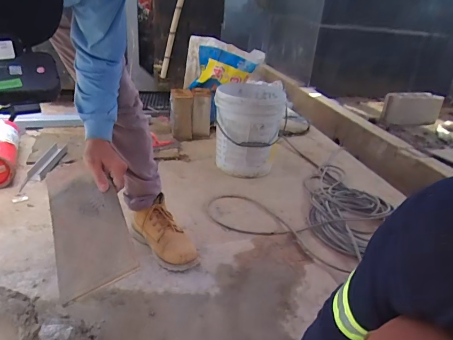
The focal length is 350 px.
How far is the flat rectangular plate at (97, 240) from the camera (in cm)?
66.1
